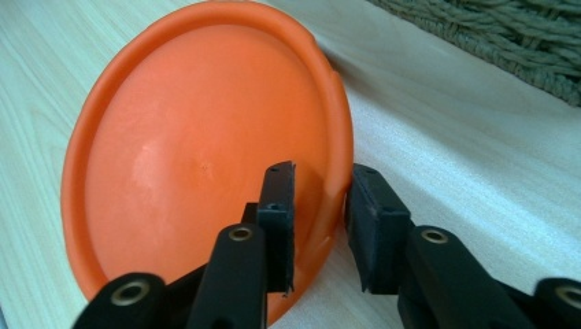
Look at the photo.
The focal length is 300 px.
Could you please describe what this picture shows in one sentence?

A black gripper has its two fingers at the rim of a round orange plate-like object over a pale wood-grain surface, with part of a woven item in the top right corner.

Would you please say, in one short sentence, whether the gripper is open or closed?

The gripper is partly open, with a gap between its fingers.

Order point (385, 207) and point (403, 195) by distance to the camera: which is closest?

Point (385, 207).

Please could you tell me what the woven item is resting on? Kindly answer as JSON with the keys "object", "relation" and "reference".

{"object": "woven item", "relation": "on", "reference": "pale wood-grain surface"}

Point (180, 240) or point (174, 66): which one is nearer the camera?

Point (180, 240).

